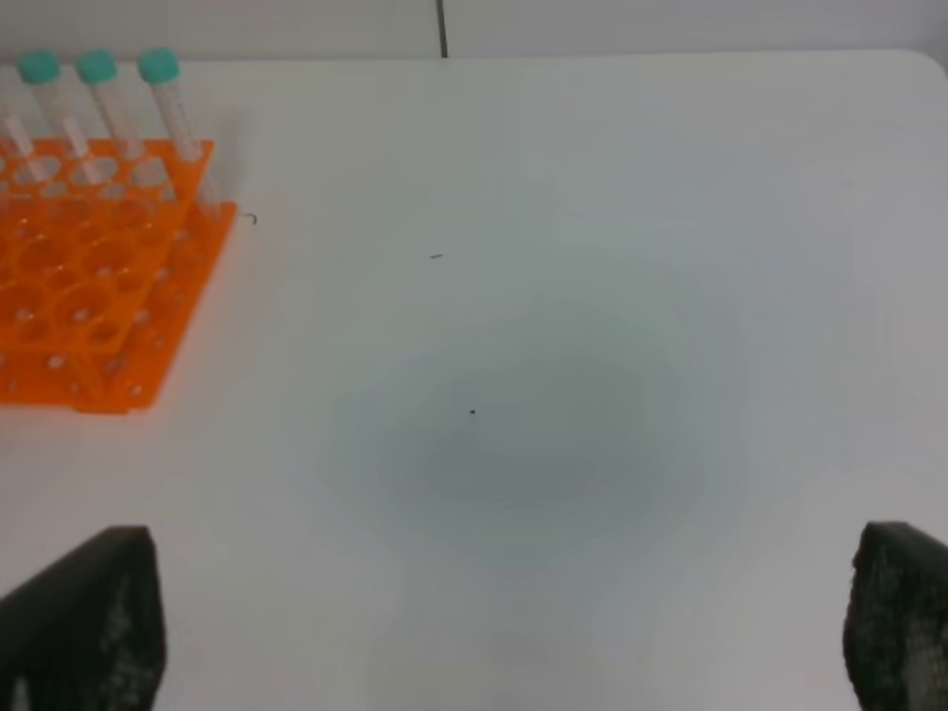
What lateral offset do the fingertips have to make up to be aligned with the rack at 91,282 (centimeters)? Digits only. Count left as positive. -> 20.5
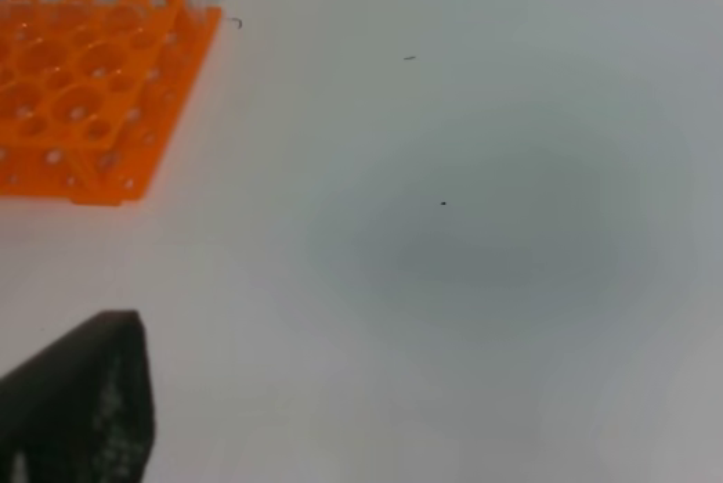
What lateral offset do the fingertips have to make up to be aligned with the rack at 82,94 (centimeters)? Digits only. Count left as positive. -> 20.7
